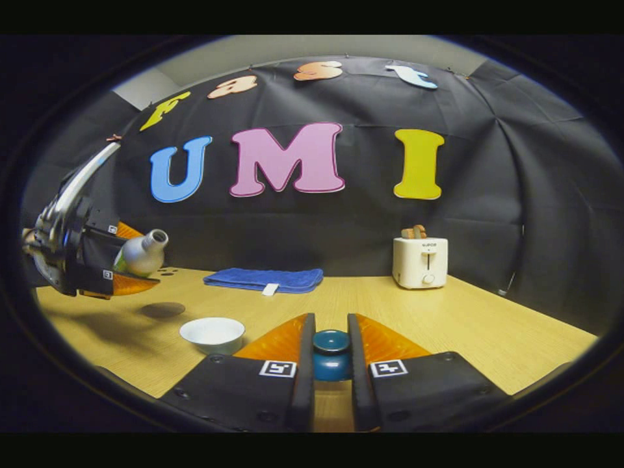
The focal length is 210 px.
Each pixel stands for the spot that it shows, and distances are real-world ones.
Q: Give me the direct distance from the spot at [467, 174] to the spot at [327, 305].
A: Approximately 0.620 m
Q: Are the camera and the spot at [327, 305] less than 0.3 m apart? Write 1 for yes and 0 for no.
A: 0
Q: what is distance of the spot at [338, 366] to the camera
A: Approximately 0.089 m
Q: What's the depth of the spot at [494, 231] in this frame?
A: Approximately 0.483 m
